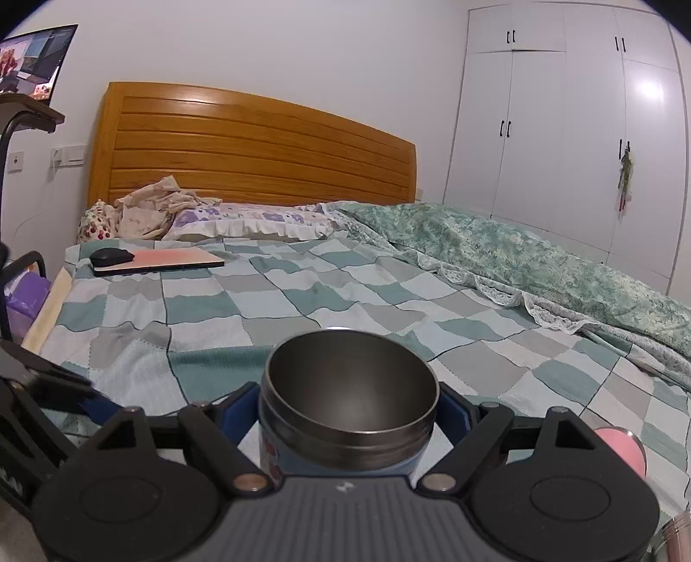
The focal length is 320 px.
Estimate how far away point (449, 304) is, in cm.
61.9
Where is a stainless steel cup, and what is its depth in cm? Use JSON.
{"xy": [351, 400], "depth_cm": 14.9}
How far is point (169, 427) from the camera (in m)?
0.080
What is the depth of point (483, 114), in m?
1.810
